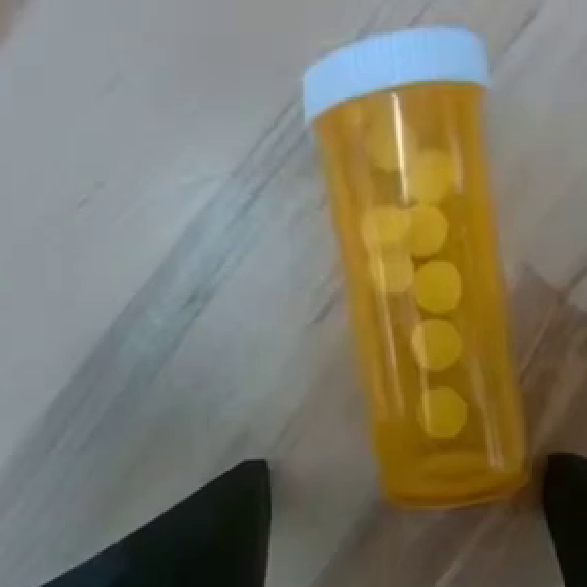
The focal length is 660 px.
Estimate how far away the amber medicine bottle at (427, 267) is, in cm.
10.1
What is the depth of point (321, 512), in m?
0.112
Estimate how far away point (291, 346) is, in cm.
11.0
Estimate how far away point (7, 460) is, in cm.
11.2
